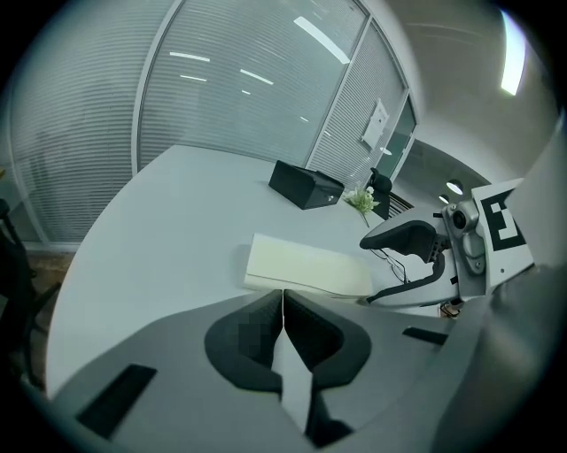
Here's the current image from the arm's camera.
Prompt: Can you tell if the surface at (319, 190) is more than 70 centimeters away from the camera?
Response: no

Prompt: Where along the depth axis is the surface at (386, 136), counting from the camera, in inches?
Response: That's 53.3 inches.

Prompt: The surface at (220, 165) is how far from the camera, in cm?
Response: About 42.0 centimeters from the camera.

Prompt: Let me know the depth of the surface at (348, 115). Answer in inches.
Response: Looks like 36.3 inches.

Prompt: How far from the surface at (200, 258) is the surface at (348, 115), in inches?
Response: Estimated: 56.6 inches.

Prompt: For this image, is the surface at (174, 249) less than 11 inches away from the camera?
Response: yes

